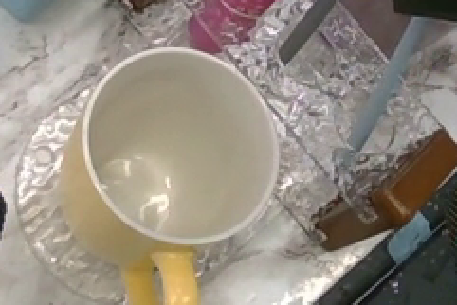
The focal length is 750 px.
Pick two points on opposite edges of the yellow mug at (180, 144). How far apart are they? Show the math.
Real size ≈ 9.3 cm
Edge pixels: (116, 265), (225, 63)
Size in pixels = √((225 - 116)² + (265 - 63)²) = 230 px
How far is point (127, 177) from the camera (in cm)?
38.3
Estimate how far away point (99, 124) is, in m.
0.316
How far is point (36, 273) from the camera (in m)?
0.351
